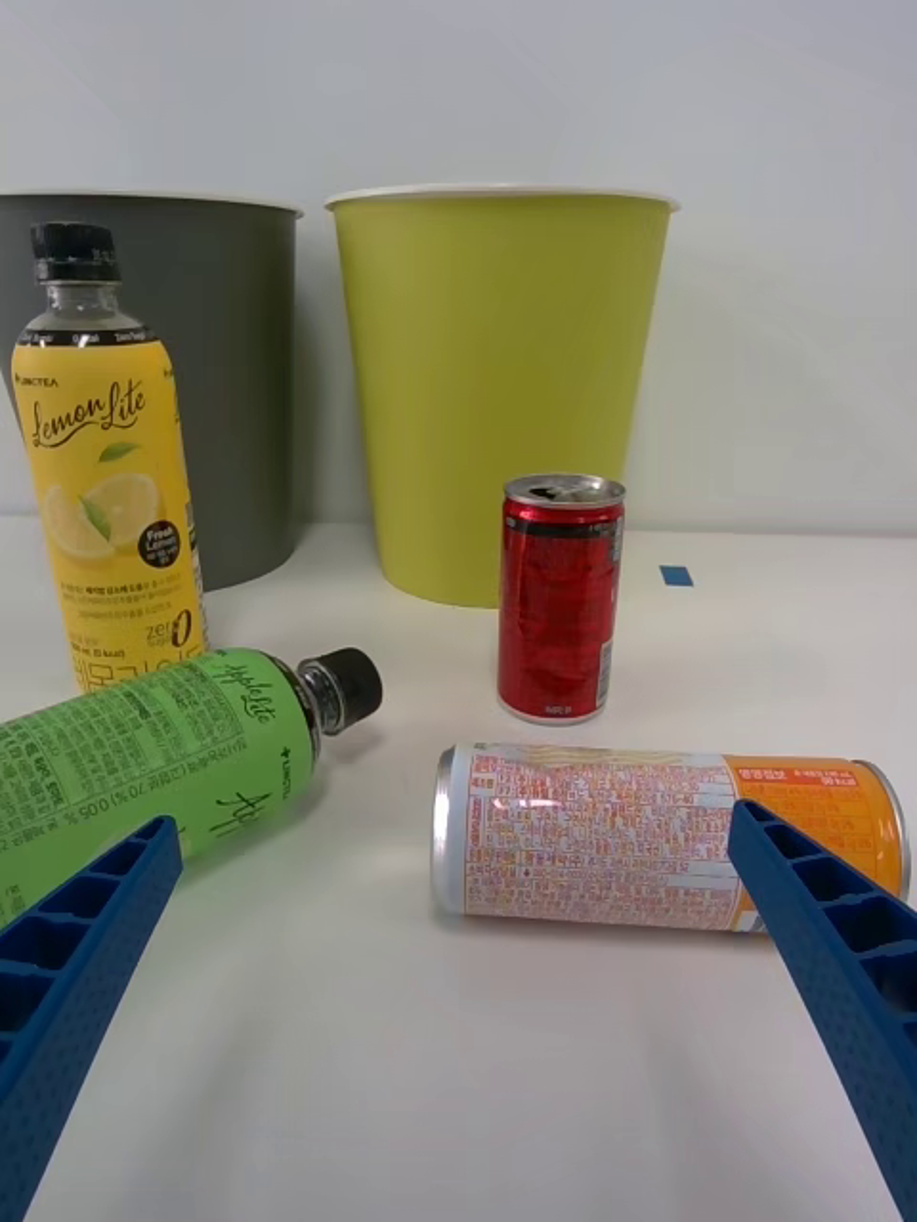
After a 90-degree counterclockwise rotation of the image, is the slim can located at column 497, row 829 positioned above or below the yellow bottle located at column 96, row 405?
Above

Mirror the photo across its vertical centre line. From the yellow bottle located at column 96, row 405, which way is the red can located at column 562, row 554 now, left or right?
Left

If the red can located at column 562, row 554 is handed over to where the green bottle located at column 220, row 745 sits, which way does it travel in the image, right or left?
Left

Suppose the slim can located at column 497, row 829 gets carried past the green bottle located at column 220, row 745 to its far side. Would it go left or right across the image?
Left

